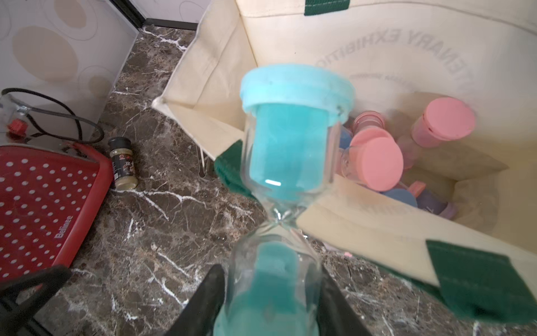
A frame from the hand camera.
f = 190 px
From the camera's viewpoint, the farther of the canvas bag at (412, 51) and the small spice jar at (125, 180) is the small spice jar.
